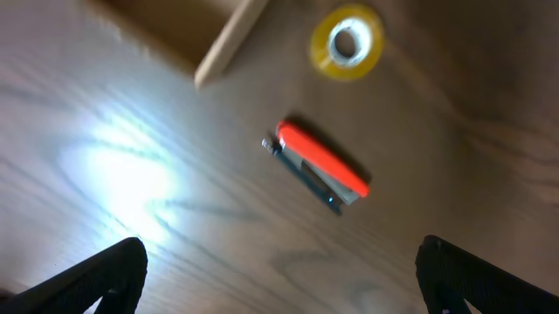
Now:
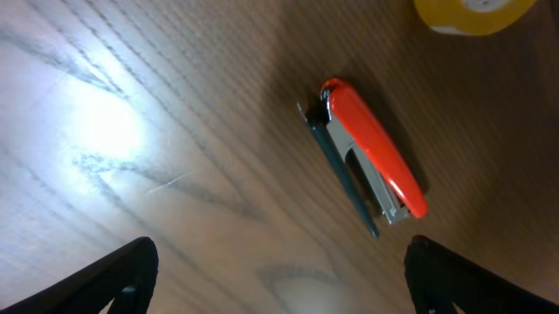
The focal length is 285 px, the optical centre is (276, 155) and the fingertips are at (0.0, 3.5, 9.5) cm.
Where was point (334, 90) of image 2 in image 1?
[280, 128]
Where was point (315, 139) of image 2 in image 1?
[279, 160]
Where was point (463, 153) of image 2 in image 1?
[385, 148]
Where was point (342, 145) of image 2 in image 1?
[297, 160]
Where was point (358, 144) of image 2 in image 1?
[304, 157]
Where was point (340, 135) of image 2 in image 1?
[293, 154]
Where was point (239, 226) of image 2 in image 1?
[248, 228]
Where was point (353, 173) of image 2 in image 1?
[311, 176]
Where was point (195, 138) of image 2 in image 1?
[206, 175]
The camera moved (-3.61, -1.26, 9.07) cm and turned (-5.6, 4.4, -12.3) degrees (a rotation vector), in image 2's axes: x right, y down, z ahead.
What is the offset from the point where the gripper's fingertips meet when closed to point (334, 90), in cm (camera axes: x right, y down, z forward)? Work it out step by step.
Same point in image 1: (280, 128)
Lens distortion: small
Corrected for the turn = (280, 128) rotated by (5.6, -4.4, 12.3) degrees = (267, 99)
Disparity in x = 267 - 334 = -67 px
Pixels from centre = 267 - 276 = -9 px
Depth = (focal length * move right - pixels from centre * move ahead) / disparity = (285 * (-3.61) - (-9) * 9.07) / (-67) = (-1028.85 - (-81.63)) / (-67) = -947.22 / (-67) = 14.1 cm
Right of the camera = (x - centre x) * depth / focal length = (334 - 276) * 14.1 / 285 = 2.9 cm
Down from the camera = (y - centre y) * depth / focal length = (90 - 155) * 14.1 / 285 = -3.2 cm
From the fingertips = (right, down, depth) - fingertips = (2.9, -3.2, 14.1) - (0.0, 3.5, 9.5) = (2.9, -6.7, 4.6) cm
Between the fingers? no
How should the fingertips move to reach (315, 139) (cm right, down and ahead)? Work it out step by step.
Same point in image 1: (279, 160)
Lens distortion: small
Corrected for the turn = (279, 160) rotated by (5.6, -4.4, 12.3) degrees = (259, 130)
Disparity in x = 259 - 315 = -56 px
Pixels from centre = 259 - 276 = -17 px
Depth = (focal length * move right - pixels from centre * move ahead) / disparity = (285 * (-3.61) - (-17) * 9.07) / (-56) = (-1028.85 - (-154.19)) / (-56) = -874.66 / (-56) = 15.6 cm
Right of the camera = (x - centre x) * depth / focal length = (315 - 276) * 15.6 / 285 = 2.1 cm
Down from the camera = (y - centre y) * depth / focal length = (139 - 155) * 15.6 / 285 = -0.9 cm
From the fingertips = (right, down, depth) - fingertips = (2.1, -0.9, 15.6) - (0.0, 3.5, 9.5) = (2.1, -4.4, 6.1) cm
Between the fingers? no
